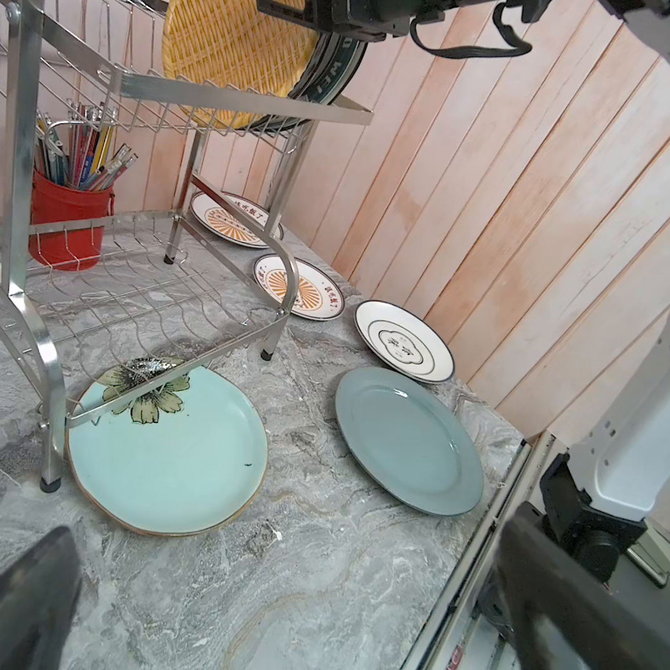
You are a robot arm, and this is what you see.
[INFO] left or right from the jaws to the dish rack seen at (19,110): Left
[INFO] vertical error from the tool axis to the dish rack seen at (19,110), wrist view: 7.4 cm up
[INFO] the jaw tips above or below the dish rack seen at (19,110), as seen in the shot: Below
